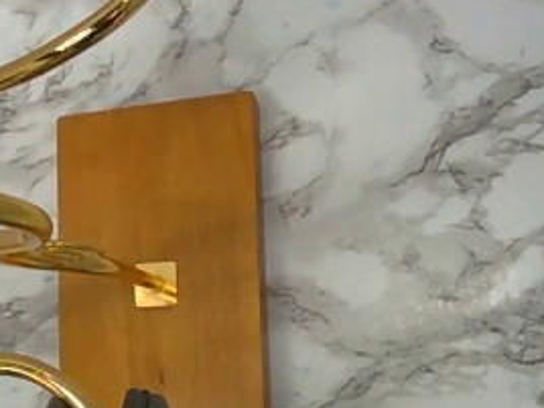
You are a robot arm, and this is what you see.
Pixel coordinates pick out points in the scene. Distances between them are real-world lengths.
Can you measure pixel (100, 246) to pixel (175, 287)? 5.3 centimetres
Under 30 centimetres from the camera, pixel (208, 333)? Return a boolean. false
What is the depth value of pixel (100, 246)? 46.2 centimetres
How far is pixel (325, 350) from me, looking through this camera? 45.0 centimetres
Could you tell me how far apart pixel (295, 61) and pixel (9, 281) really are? 22.2 centimetres
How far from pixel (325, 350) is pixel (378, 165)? 10.7 centimetres
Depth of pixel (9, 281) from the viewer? 49.2 centimetres
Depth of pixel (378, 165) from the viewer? 46.2 centimetres
